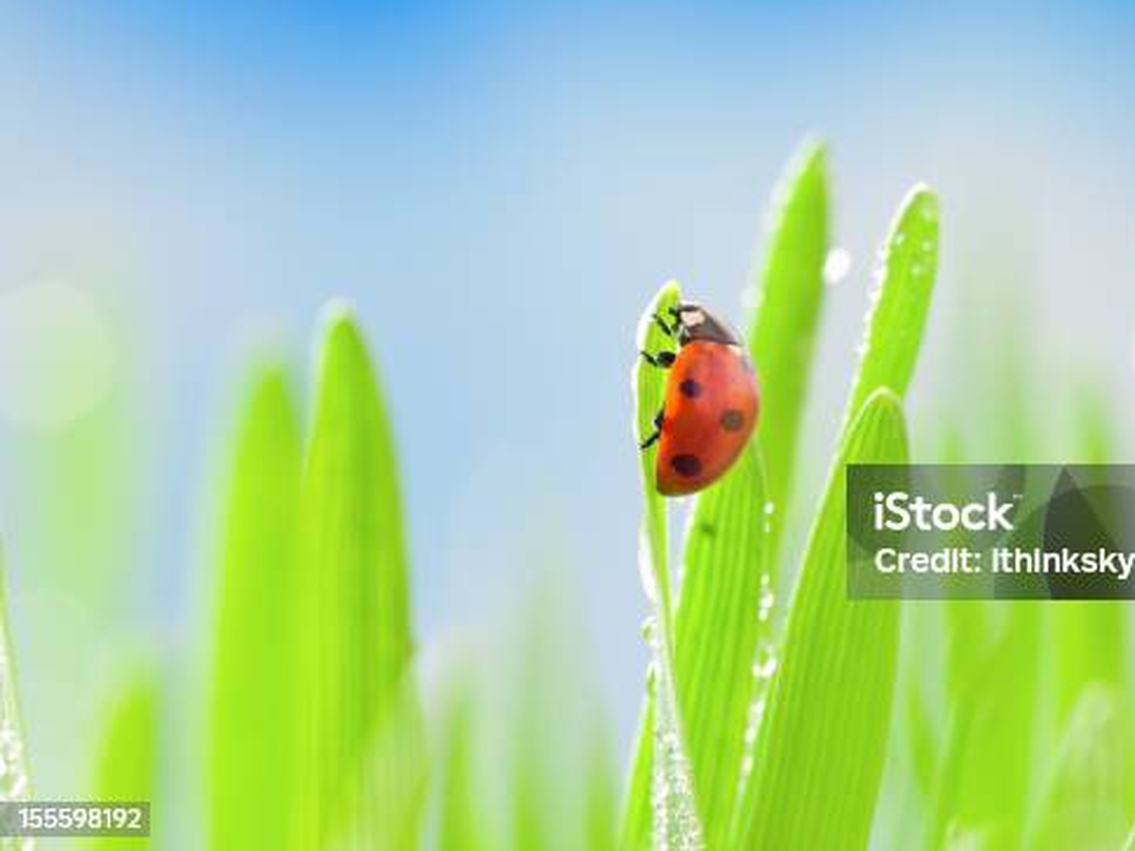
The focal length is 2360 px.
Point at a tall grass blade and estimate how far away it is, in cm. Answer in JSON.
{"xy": [746, 495], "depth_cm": 8.8}
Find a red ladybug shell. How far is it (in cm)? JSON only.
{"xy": [704, 416], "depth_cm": 9.1}
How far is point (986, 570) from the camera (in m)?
0.12
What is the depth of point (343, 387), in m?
0.09
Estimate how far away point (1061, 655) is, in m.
0.12
